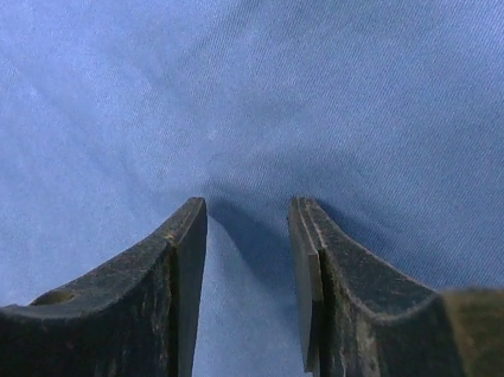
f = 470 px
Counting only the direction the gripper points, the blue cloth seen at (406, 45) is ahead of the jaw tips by 22 mm.
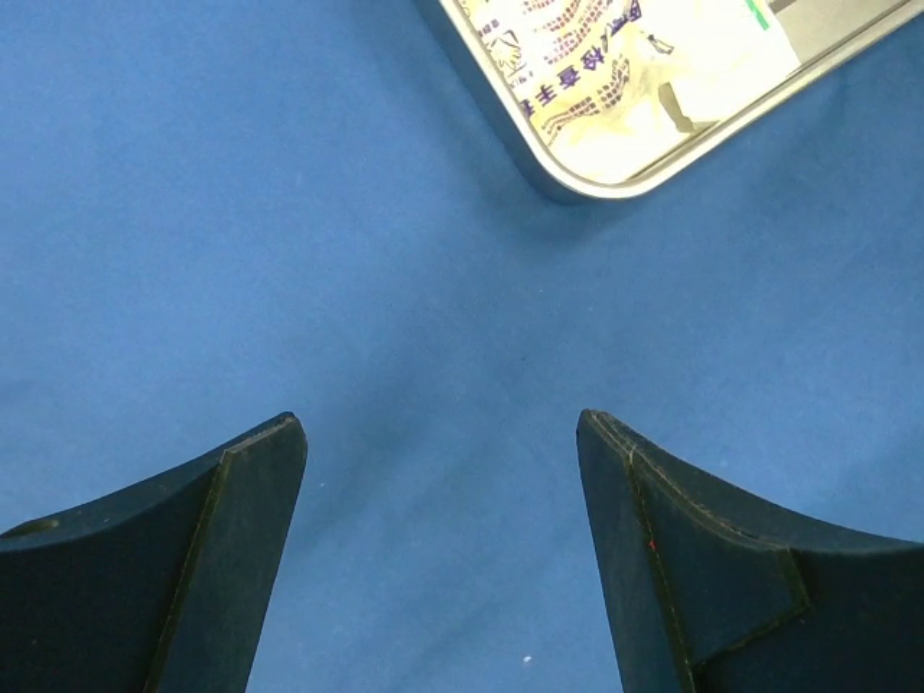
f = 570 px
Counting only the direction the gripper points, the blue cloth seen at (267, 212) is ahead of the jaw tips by 95 mm.
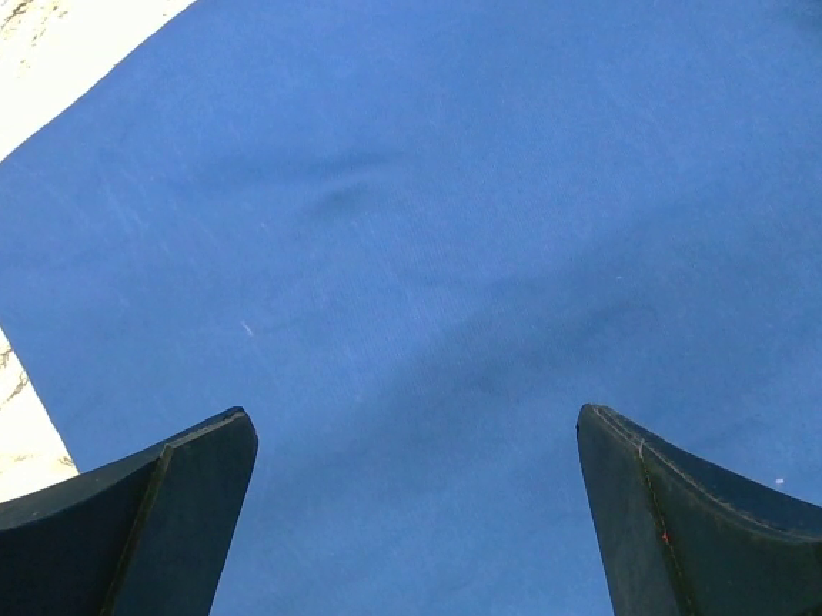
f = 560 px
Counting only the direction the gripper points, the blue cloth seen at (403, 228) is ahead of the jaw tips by 129 mm.
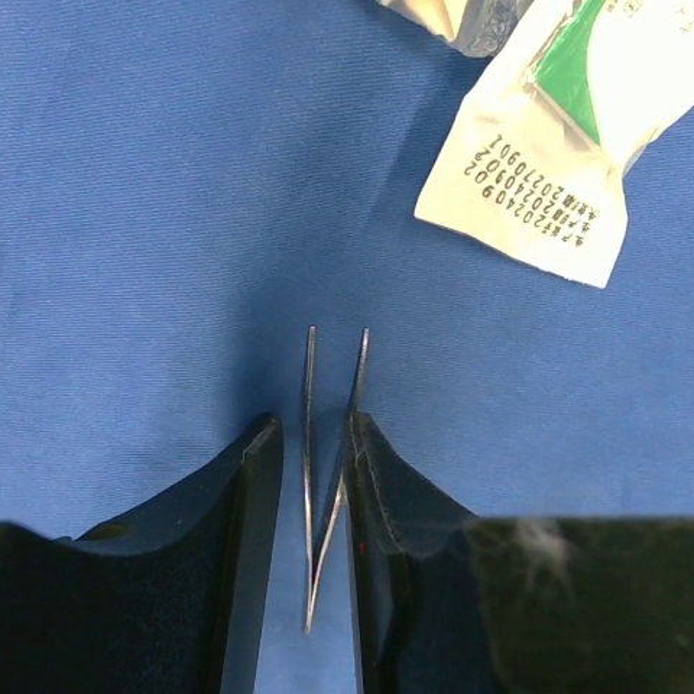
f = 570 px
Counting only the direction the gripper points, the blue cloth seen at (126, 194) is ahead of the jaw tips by 30 mm.
